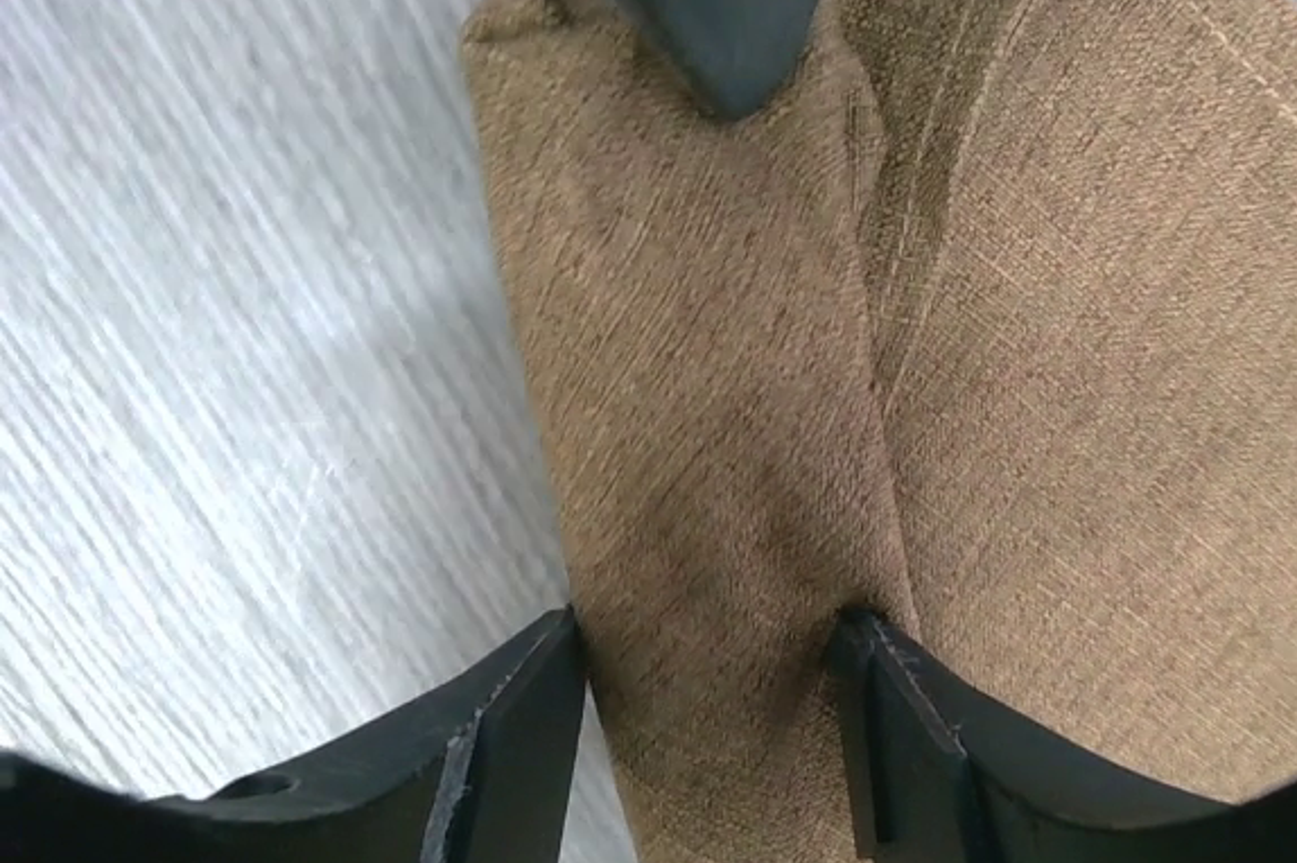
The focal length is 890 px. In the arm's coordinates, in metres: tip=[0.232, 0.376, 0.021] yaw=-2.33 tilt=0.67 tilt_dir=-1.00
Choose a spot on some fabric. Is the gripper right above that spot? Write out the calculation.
Fabric: pixel (1031, 340)
Going straight down, the gripper lands at: (709, 636)
Offset right in the picture ≈ 0.058 m
Offset up in the picture ≈ 0.049 m
Picture right, in the arm's axes = (cos(yaw), sin(yaw)) = (cos(-2.33), sin(-2.33)) = (-0.688, -0.725)
Picture up, in the arm's axes = (-sin(yaw), cos(yaw)) = (0.725, -0.688)
Move = offset right * picture right + offset up * picture up = 0.058 * (-0.688, -0.725) + 0.049 * (0.725, -0.688) = (-0.004, -0.076) m
Target = tip + move = (0.232, 0.376) + (-0.004, -0.076) = (0.228, 0.300) m
Length of the move = sqrt((-0.004)^2 + (-0.076)^2) = 0.076 m
Lined up (within 0.02 m)? 0.076 >= 0.02, so no
